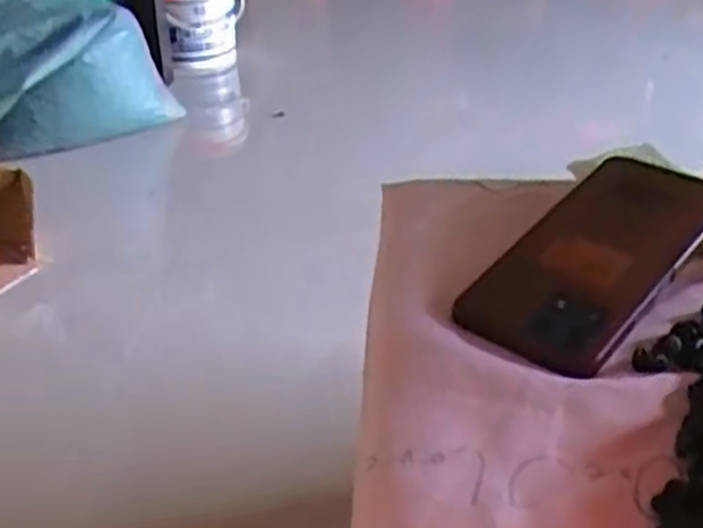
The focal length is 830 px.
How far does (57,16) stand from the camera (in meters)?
1.014

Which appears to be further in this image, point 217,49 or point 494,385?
point 217,49

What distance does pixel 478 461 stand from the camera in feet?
1.041

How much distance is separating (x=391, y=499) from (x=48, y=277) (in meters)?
1.045

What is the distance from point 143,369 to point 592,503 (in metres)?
1.127

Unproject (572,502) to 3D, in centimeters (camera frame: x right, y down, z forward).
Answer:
(8.1, 8.8, 30.6)

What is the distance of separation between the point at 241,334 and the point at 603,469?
106.4cm

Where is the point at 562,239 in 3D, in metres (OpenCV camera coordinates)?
(0.106, -0.012, 0.421)

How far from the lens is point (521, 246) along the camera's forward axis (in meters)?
0.420

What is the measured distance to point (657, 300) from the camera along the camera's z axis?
0.391m

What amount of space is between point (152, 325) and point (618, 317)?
1058 millimetres

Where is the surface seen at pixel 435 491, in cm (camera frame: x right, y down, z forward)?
(3.1, 8.3, 30.6)

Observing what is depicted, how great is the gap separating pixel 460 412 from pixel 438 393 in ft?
0.045

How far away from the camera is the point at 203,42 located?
1.220 m

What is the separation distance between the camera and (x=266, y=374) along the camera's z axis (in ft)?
4.552

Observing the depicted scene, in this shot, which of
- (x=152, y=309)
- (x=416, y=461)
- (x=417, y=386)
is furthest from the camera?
(x=152, y=309)

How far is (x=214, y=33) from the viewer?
120.0 cm

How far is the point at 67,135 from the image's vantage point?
1.196 m

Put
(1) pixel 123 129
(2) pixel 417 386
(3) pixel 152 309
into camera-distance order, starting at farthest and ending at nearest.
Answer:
1. (3) pixel 152 309
2. (1) pixel 123 129
3. (2) pixel 417 386

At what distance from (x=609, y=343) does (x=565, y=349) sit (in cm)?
2.0

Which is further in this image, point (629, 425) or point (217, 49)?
point (217, 49)

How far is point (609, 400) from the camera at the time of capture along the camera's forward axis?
0.346 m

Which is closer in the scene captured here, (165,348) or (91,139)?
(91,139)
